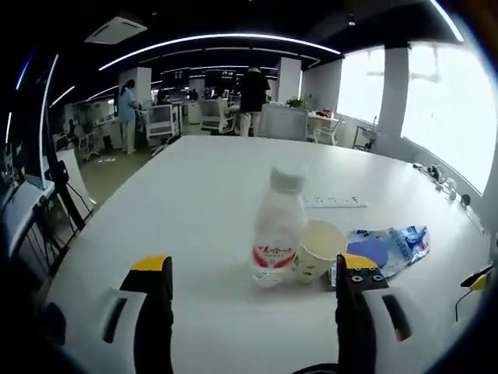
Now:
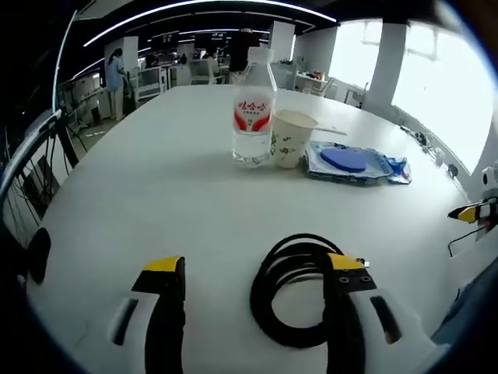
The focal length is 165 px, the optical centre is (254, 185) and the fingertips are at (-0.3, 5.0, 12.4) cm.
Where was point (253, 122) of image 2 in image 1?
[275, 262]
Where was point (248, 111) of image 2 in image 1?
[271, 254]
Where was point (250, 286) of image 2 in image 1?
out of view
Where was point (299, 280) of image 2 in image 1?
out of view
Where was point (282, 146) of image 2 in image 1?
[305, 270]
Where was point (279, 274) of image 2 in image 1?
out of view
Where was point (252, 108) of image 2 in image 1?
[276, 252]
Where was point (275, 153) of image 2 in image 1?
[296, 271]
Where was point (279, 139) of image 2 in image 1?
[303, 264]
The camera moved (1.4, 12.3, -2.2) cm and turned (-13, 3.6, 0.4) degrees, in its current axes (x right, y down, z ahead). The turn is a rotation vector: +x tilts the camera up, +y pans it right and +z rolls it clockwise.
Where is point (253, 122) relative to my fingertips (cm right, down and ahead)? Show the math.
Same point in image 1: (275, 262)
Lens distortion: too large to triangulate
Estimated depth: about 19.9 cm
Right of the camera: about -0.2 cm
Down from the camera: about -8.0 cm
From the fingertips = (right, down, depth) - fingertips = (-0.2, -8.0, 19.9) - (-0.3, 5.0, 12.4) = (0.1, -13.0, 7.5) cm
Between the fingers? no
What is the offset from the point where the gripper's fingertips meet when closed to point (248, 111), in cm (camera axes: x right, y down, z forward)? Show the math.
Same point in image 1: (271, 254)
Lens distortion: too large to triangulate
Estimated depth: about 18.9 cm
Right of the camera: about -0.7 cm
Down from the camera: about -9.1 cm
From the fingertips = (right, down, depth) - fingertips = (-0.7, -9.1, 18.9) - (-0.3, 5.0, 12.4) = (-0.4, -14.1, 6.5) cm
Between the fingers? no
